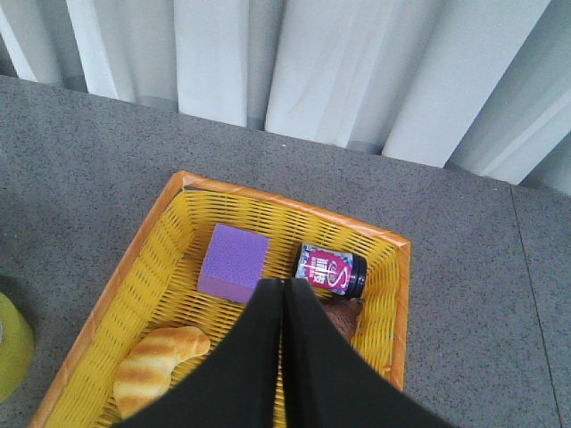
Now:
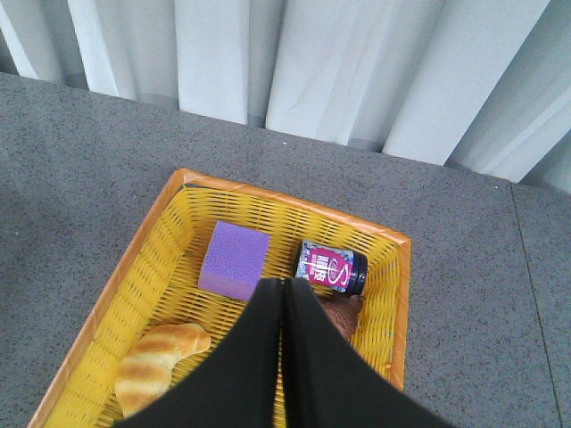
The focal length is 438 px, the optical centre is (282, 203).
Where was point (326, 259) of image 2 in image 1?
[326, 261]
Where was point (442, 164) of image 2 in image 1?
[441, 166]
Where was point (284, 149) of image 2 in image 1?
[283, 151]
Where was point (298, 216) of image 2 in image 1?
[297, 218]
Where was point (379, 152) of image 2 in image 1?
[379, 154]
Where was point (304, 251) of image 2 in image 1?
[304, 254]
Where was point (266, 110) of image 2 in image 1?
[265, 112]
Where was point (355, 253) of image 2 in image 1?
[354, 256]
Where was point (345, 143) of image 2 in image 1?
[345, 145]
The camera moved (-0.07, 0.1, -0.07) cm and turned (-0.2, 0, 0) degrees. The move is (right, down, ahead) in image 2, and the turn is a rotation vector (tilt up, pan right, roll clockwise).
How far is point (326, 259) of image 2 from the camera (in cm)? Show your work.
Match in image 1: (326, 261)
Lens distortion: small
With the camera's turn undone = (326, 261) rotated by (0.2, 0, 0) degrees = (326, 259)
Parallax in x = 326 - 326 = 0 px, too small to triangulate
Depth by eye ≈ 48.8 cm
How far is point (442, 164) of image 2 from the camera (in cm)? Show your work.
Match in image 1: (441, 166)
Lens distortion: small
With the camera's turn undone = (441, 166) rotated by (0.2, 0, 0) degrees = (441, 164)
Parallax in x = 441 - 442 = -1 px, too small to triangulate
Depth by eye ≈ 66.7 cm
